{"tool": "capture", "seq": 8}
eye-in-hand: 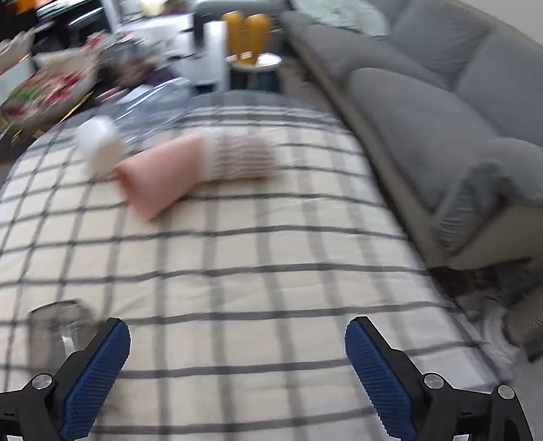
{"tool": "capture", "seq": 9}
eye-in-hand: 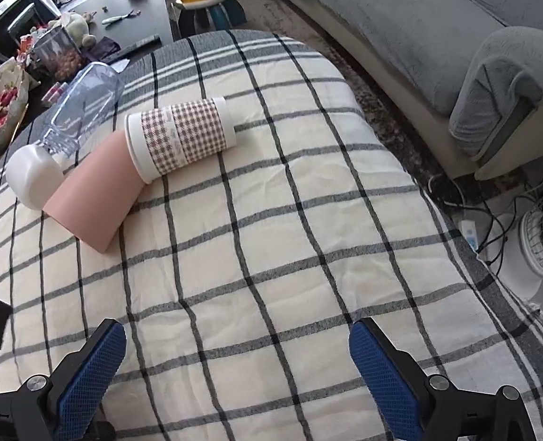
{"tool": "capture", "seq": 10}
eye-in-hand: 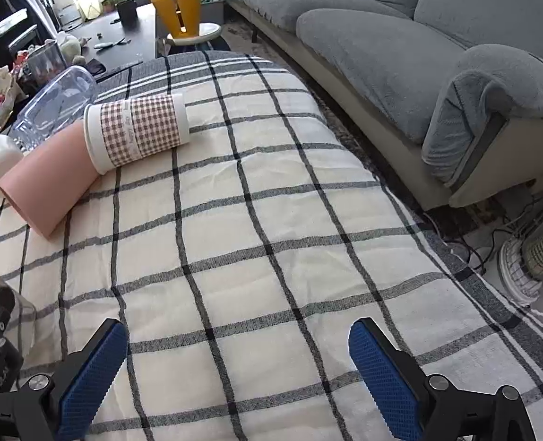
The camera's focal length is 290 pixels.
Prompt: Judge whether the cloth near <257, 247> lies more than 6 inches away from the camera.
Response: Yep

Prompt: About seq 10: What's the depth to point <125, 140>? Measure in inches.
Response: Point <125, 140> sits about 8.7 inches away.

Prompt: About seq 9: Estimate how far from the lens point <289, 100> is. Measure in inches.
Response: Approximately 11.9 inches.

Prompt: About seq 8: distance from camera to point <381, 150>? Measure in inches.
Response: Looks like 36.0 inches.

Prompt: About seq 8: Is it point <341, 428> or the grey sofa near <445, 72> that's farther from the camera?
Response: The grey sofa near <445, 72>, by depth.

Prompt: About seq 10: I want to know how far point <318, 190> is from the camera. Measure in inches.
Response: I'd estimate 9.4 inches.

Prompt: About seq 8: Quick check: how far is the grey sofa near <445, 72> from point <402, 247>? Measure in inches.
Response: About 53.9 inches.

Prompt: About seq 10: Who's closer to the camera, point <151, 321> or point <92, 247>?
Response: It looks like point <151, 321> is nearer.

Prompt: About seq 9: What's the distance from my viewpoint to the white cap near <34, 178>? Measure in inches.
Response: 9.3 inches, roughly.

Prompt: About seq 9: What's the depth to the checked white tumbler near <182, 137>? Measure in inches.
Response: About 9.1 inches from the camera.

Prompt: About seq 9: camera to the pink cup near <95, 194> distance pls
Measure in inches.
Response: Maybe 8.2 inches.

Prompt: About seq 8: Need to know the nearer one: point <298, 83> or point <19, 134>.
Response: Looks like point <19, 134>.

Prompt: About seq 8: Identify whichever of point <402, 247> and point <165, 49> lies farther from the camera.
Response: That's point <165, 49>.

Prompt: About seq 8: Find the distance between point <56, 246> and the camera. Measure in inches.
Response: It's about 10.7 inches away.

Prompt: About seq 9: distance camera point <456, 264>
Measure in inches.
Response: The camera is 8.2 inches from point <456, 264>.

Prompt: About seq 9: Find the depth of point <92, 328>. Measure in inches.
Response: 8.5 inches.

